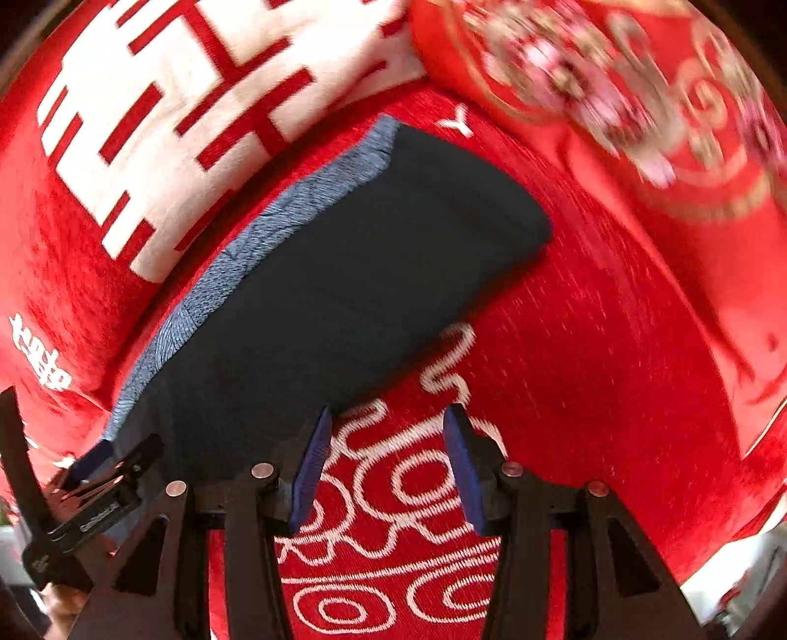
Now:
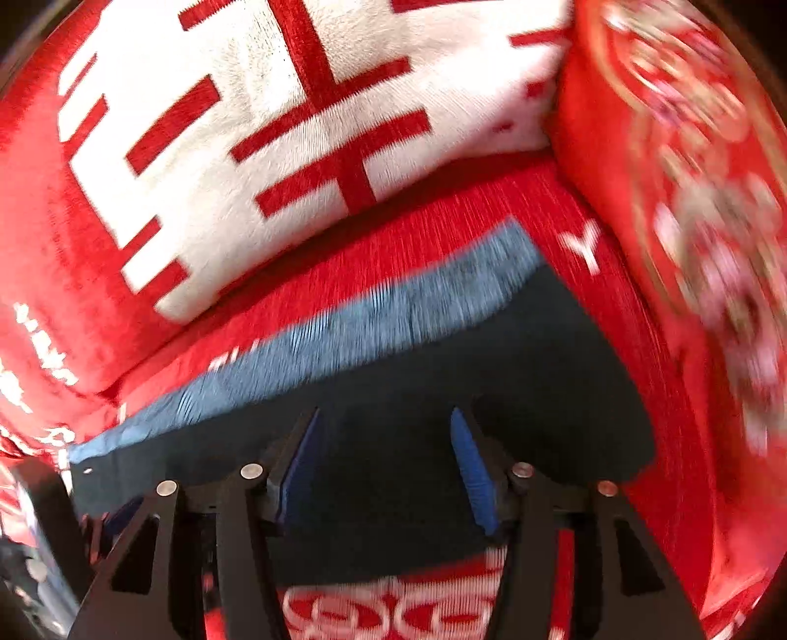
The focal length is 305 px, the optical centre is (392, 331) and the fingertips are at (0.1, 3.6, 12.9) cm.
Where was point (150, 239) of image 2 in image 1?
[122, 210]
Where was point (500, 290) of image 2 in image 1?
[380, 158]
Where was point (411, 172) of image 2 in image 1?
[308, 113]
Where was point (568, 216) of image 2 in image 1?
[442, 109]
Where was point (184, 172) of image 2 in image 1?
[143, 152]
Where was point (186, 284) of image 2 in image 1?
[153, 239]
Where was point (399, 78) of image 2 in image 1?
[284, 51]
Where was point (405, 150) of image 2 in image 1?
[299, 99]
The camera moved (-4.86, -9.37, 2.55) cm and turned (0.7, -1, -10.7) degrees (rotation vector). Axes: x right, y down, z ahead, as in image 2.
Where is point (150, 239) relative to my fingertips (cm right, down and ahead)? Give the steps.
Same point in image 1: (122, 210)
Lens distortion: too large to triangulate
Estimated depth ~ 17.2 cm
Right of the camera ~ -18.8 cm
Down from the camera ~ -7.1 cm
Offset = (right, down, depth) - fingertips = (-18.8, -7.1, 17.2) - (0.1, 3.6, 12.9) = (-18.9, -10.7, 4.3) cm
If I closed now, would that point be between the fingertips? no
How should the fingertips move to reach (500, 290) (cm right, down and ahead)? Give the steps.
Same point in image 1: (380, 158)
Lens distortion: too large to triangulate
Estimated depth ~ 17.1 cm
Right of the camera ~ 6.4 cm
Down from the camera ~ -2.4 cm
Offset = (right, down, depth) - fingertips = (6.4, -2.4, 17.1) - (0.1, 3.6, 12.9) = (6.3, -6.0, 4.2) cm
If I closed now, would that point be between the fingertips? no
